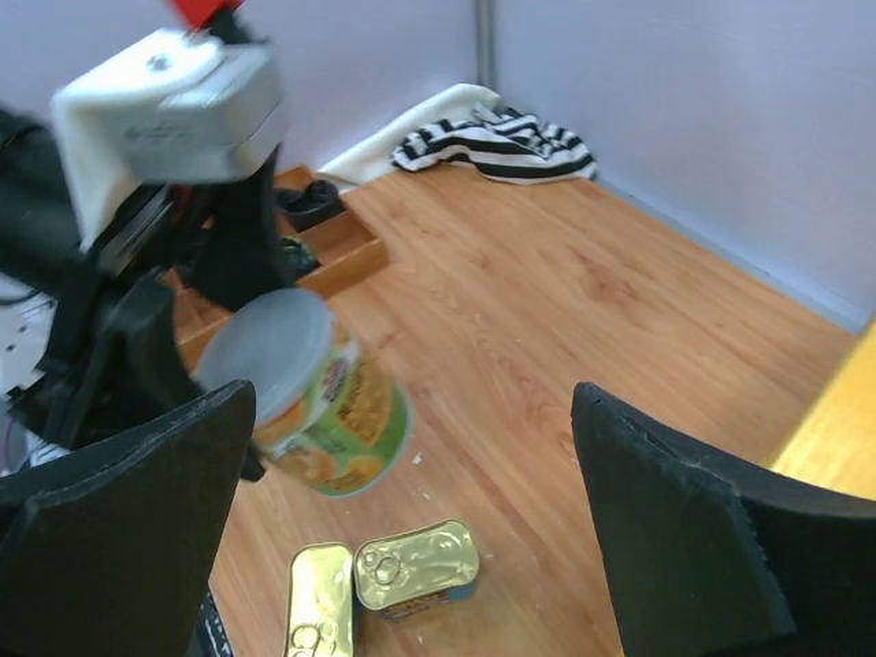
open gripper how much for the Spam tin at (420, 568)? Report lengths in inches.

Just about 2.3 in.

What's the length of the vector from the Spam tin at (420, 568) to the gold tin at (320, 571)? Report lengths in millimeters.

83 mm

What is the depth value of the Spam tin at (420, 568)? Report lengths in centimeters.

Looks like 43.2 cm.

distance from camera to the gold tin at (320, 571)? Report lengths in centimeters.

It's 43.9 cm away.

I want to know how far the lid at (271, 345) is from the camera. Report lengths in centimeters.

Somewhere near 24.4 cm.

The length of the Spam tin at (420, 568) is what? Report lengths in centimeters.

I'd guess 10.2 cm.

